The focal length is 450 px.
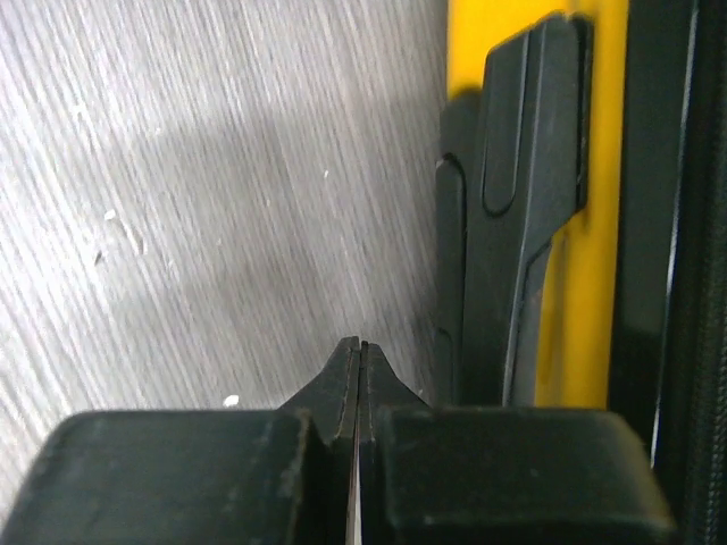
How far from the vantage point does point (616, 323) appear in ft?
0.302

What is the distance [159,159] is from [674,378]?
15.7 centimetres

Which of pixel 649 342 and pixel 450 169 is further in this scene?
pixel 450 169

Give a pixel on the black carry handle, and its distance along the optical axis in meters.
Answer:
[528, 227], 0.098 meters

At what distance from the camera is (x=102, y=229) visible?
0.149m

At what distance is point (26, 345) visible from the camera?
0.146 metres

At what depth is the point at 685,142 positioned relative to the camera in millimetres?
77

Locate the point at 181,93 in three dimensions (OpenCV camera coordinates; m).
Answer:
(-0.063, -0.061, 0.151)

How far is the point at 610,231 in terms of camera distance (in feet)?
0.307

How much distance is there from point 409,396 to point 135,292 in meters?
0.110

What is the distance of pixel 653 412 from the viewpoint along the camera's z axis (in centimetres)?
8.5

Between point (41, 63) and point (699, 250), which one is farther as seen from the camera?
point (41, 63)

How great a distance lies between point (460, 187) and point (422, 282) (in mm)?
58

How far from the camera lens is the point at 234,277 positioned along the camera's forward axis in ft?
0.551

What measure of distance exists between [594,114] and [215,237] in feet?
0.414

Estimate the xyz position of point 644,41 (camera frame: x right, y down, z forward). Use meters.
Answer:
(0.053, -0.044, 0.083)

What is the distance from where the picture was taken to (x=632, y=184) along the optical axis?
0.285ft

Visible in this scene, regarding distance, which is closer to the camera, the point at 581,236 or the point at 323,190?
the point at 581,236
